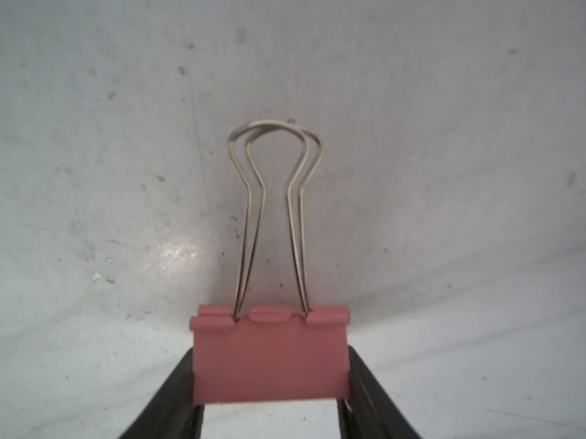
depth to the surface at (278, 210): 8 centimetres.
the surface at (144, 305) distance from lens: 9 centimetres.
depth to the surface at (78, 76): 6 centimetres.
